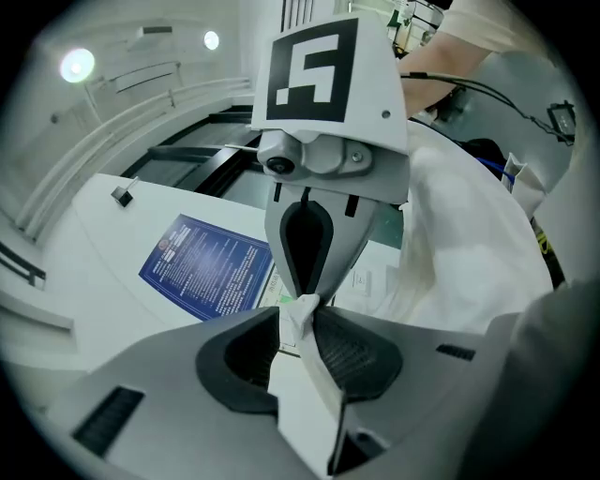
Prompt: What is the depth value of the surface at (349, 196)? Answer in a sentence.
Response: The depth is 110 millimeters.

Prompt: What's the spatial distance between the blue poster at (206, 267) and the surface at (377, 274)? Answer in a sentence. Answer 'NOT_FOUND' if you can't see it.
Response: It's about 578 millimeters.

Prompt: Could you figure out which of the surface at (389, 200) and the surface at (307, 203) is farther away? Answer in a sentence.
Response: The surface at (307, 203), it's more distant.

